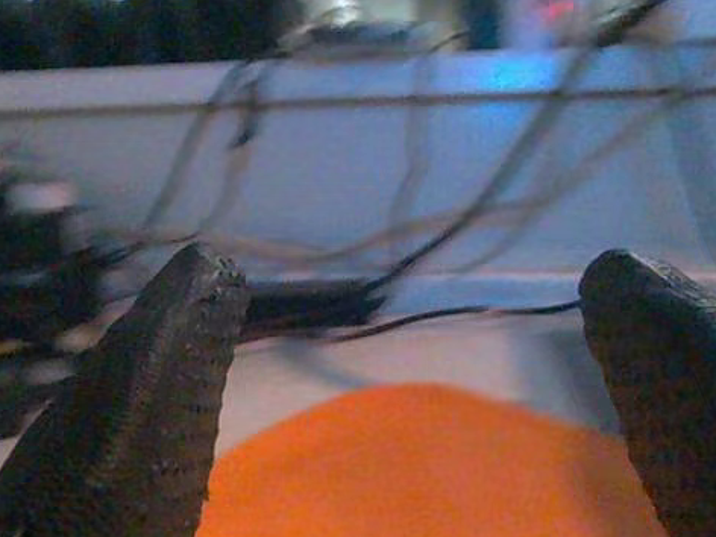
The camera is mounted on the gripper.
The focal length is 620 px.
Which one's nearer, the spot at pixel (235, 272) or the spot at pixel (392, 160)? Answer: The spot at pixel (235, 272)
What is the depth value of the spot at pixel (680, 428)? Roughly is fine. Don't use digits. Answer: Seven centimetres
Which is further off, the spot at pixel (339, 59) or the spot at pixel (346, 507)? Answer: The spot at pixel (339, 59)
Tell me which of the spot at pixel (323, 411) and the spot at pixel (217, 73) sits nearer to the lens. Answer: The spot at pixel (323, 411)
